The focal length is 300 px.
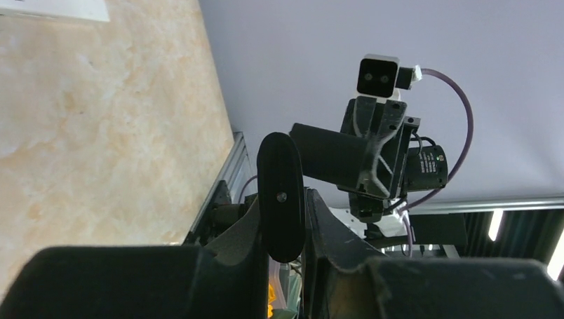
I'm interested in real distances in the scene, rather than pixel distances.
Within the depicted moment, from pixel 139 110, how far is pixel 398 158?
1.117 ft

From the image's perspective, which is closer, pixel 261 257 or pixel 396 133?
pixel 261 257

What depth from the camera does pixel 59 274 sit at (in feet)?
0.106

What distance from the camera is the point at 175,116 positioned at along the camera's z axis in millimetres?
512

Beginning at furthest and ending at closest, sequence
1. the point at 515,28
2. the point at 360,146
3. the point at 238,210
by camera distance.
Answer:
the point at 515,28, the point at 238,210, the point at 360,146

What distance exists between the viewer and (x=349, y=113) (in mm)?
327

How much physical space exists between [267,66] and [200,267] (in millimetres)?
758

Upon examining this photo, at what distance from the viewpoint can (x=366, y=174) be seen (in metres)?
0.226

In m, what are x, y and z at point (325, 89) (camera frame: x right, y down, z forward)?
(0.111, -0.179, 0.770)

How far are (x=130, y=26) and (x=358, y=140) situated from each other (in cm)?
36.2

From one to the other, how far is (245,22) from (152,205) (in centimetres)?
48.3

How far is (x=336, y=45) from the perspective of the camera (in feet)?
2.326

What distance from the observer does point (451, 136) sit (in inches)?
31.43

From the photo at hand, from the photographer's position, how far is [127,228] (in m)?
0.380

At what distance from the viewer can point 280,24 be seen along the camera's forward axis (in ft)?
2.297

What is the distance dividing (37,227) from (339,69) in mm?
652

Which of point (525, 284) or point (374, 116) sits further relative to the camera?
point (374, 116)

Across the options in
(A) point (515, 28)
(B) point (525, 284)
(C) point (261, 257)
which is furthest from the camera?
(A) point (515, 28)

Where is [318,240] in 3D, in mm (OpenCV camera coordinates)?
(10, 23, 84)

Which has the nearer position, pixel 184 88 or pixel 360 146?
pixel 360 146

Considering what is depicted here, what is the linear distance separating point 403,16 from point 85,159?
66.4cm

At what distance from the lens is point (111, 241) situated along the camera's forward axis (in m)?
0.353

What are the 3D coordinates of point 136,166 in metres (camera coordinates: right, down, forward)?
(-0.193, 0.009, 0.406)
